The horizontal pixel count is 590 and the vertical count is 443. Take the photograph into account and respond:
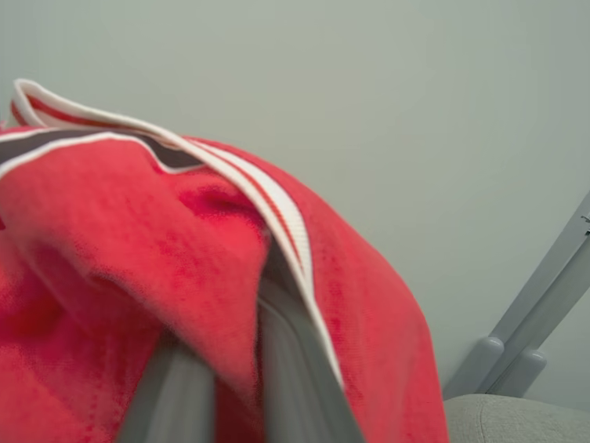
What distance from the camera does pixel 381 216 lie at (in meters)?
0.633

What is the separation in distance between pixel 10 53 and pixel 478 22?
2.400 feet

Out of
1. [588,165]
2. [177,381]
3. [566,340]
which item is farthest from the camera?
[566,340]

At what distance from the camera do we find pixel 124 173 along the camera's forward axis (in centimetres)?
7.4

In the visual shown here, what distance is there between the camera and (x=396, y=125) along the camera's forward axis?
0.572m

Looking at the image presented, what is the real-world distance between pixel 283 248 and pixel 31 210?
0.053 m

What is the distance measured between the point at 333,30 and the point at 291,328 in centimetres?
52.9

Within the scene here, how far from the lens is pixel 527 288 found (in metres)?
0.655

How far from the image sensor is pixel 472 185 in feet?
1.957

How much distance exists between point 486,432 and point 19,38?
33.19 inches

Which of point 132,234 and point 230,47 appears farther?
point 230,47

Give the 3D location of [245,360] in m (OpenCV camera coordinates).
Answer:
(-0.009, 0.025, 0.071)

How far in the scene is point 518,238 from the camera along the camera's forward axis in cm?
62.1

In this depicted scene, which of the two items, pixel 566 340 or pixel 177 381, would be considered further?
pixel 566 340

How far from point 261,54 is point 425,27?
0.711ft

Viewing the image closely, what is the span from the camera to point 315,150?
60.0cm

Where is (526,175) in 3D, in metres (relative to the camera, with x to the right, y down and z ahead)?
(0.315, -0.065, 0.583)

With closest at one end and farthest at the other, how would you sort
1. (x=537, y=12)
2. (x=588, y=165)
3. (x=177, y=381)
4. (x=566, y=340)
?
(x=177, y=381) → (x=537, y=12) → (x=588, y=165) → (x=566, y=340)

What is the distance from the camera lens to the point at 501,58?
520 mm

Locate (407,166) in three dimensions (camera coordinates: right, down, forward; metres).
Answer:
(0.161, -0.081, 0.596)

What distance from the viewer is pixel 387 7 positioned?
50.3cm

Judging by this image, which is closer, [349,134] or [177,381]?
[177,381]

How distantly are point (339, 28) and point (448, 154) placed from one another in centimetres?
23.2
